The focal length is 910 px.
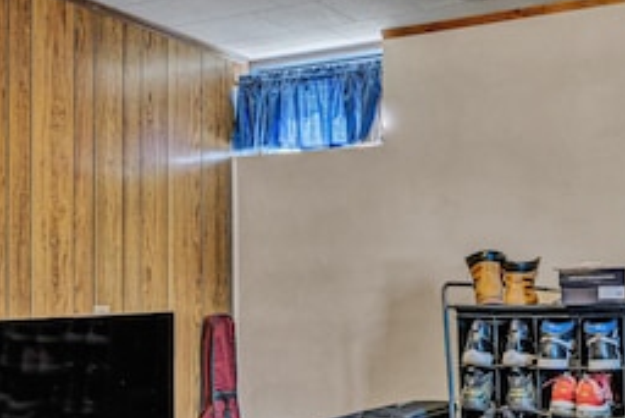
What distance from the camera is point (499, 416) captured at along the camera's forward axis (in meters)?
3.39

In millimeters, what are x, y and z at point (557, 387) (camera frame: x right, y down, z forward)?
(891, 647, 3245)

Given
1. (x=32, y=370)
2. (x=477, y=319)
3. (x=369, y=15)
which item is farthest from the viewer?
(x=369, y=15)

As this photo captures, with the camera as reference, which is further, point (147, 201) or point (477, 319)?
point (147, 201)

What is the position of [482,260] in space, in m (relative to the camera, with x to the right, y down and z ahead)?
(0.66, 0.20, 3.52)

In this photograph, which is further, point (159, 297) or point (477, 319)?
point (159, 297)

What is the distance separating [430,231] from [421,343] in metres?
0.51

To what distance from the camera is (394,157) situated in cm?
423

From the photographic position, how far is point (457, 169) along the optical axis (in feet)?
13.3

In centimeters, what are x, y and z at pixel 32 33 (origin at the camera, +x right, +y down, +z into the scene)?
(-109, -68, 368)

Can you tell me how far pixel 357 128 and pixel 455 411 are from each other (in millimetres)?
1575

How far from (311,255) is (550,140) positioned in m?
1.26

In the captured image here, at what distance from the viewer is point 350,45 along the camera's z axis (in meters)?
4.52

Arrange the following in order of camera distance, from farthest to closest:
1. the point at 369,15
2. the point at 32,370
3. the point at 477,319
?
1. the point at 369,15
2. the point at 477,319
3. the point at 32,370

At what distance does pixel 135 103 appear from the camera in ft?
13.6

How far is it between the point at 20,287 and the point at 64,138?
0.64 m

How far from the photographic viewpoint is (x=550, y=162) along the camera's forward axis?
12.7ft

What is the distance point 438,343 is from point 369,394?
0.44 m

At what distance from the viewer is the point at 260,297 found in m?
4.57

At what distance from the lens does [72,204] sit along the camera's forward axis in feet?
12.5

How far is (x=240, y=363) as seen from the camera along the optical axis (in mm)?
4584

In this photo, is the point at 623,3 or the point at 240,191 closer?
the point at 623,3

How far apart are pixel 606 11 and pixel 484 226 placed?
39.8 inches
